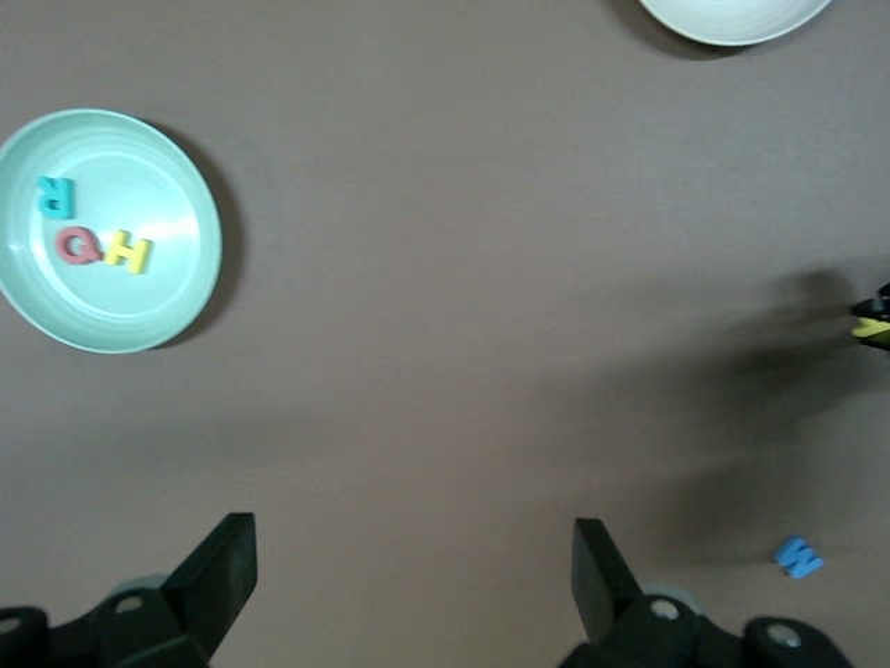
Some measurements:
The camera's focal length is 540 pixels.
the mint green plate located at (134, 184) offset from the fingertips along pointing direction:
305 millimetres.
pre-approach fingertip alignment for the mint green plate located at (134, 184):
Left 258 millimetres; up 168 millimetres.
